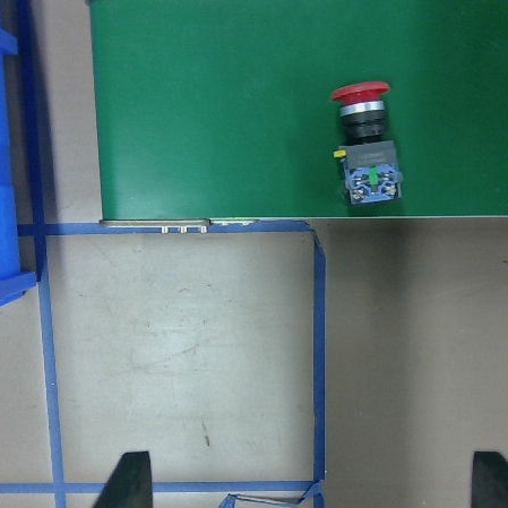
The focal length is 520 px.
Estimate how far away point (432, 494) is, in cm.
48.8
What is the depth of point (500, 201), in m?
0.378
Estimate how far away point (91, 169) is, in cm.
44.2
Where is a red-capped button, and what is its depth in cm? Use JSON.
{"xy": [369, 91], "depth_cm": 35.1}
